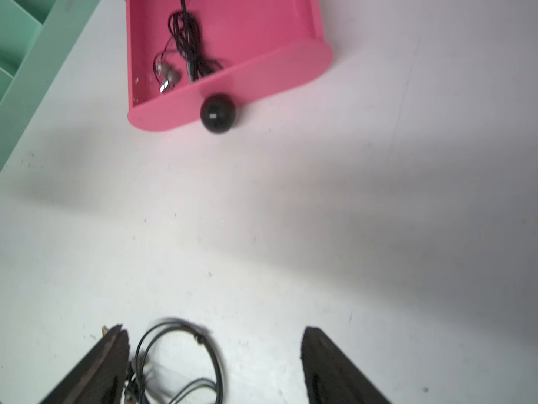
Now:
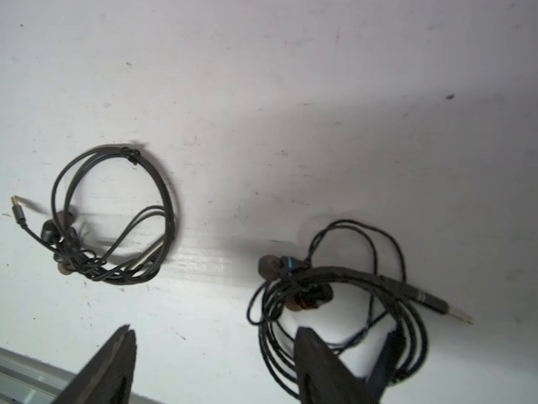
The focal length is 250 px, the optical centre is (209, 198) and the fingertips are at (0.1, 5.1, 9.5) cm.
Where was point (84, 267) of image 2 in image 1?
out of view
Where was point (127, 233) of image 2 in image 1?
[185, 395]
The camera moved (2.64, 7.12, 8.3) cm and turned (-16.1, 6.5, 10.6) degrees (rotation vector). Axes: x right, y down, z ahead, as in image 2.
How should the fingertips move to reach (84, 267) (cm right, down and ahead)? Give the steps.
In image 1: out of view, so can't triangulate
Depth ≈ 14.8 cm
Right of the camera ≈ -7.5 cm
Down from the camera ≈ 3.8 cm
From the fingertips = (right, down, depth) - fingertips = (-7.5, 3.8, 14.8) - (0.1, 5.1, 9.5) = (-7.6, -1.3, 5.3) cm
Would the fingertips close on that exact spot? no
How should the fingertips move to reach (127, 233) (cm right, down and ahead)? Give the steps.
In image 1: (185, 395)
Lens distortion: small, but non-square pixels can throw off triangulation
Depth ≈ 15.0 cm
Right of the camera ≈ -4.9 cm
Down from the camera ≈ 1.9 cm
From the fingertips = (right, down, depth) - fingertips = (-4.9, 1.9, 15.0) - (0.1, 5.1, 9.5) = (-5.0, -3.2, 5.5) cm
Would the fingertips close on that exact spot? no
